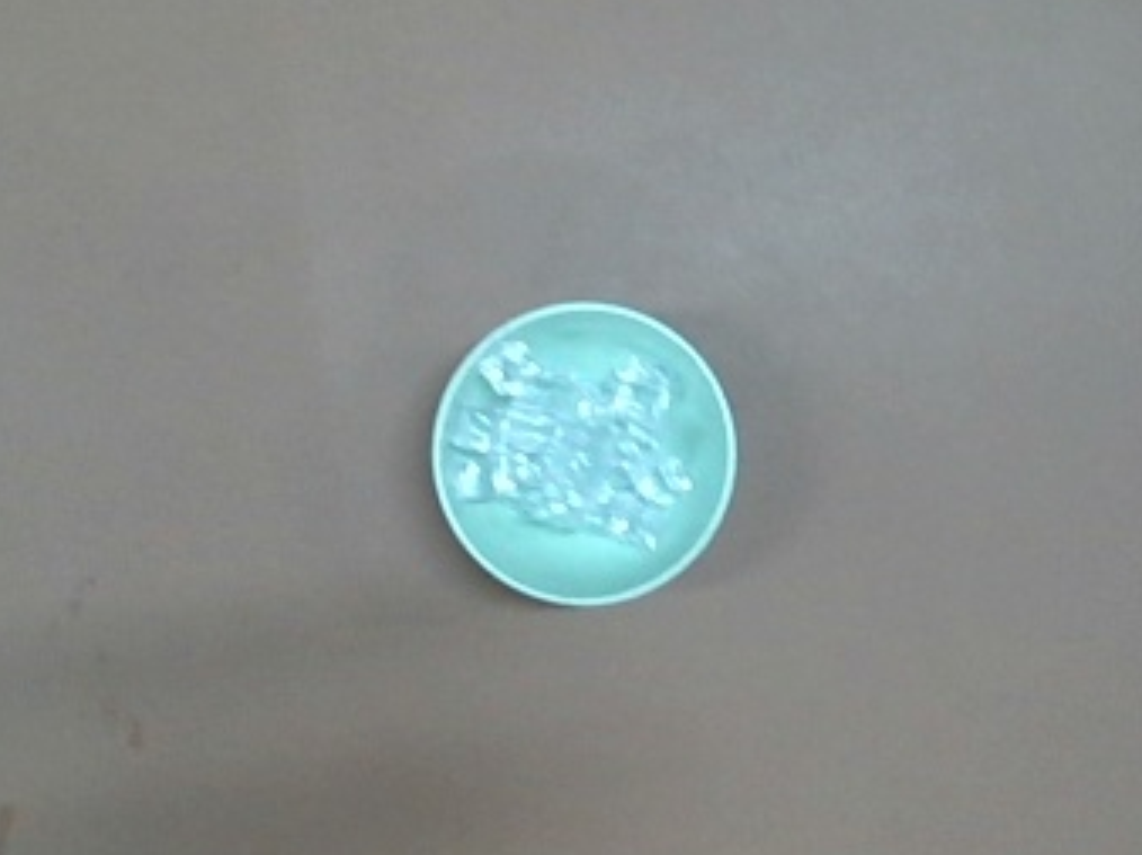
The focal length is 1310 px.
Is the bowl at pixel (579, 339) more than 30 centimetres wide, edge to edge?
no
